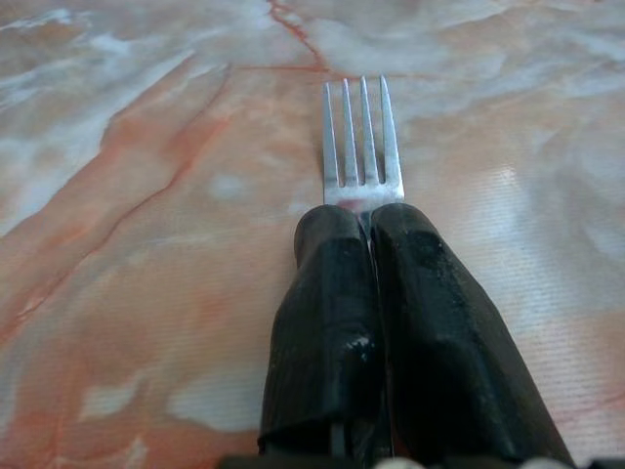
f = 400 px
depth of the fork at x=363, y=193
I need it in meters. ~0.11 m
depth of the spot at x=483, y=256
I need it in meters. ~0.08 m
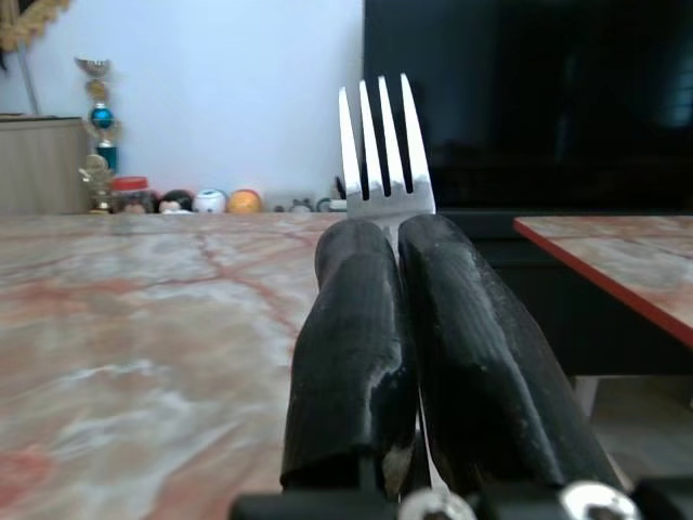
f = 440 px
depth of the spot at x=21, y=122
I need it in meters. ~0.82 m
depth of the spot at x=616, y=105
I need it in meters. ~0.90 m
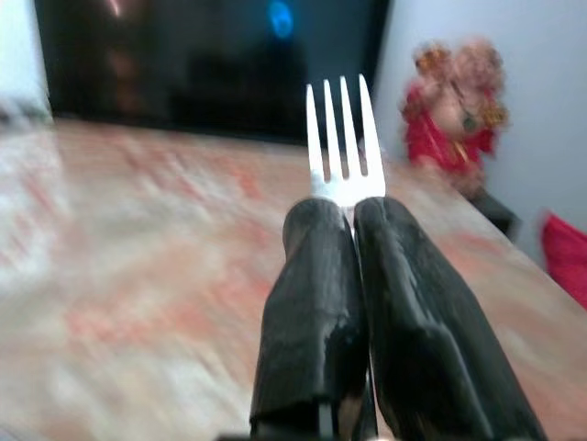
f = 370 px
depth of the fork at x=348, y=190
I need it in meters. ~0.11 m
depth of the spot at x=473, y=76
I need it in meters. ~0.79 m
